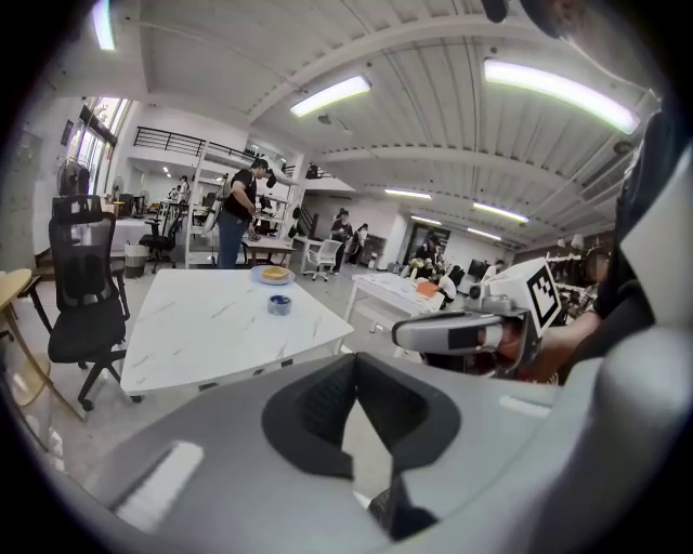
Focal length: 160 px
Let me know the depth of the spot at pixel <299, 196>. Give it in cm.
Roughly 326.5 centimetres from the viewpoint.
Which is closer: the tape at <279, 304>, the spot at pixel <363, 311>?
The tape at <279, 304> is nearer the lens.
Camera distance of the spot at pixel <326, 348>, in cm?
151.4 centimetres from the camera.
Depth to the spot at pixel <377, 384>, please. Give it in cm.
The camera is 8.5 centimetres from the spot at pixel <377, 384>.
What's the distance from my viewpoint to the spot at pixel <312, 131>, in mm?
2570 millimetres from the camera.
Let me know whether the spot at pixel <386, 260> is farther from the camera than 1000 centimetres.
no
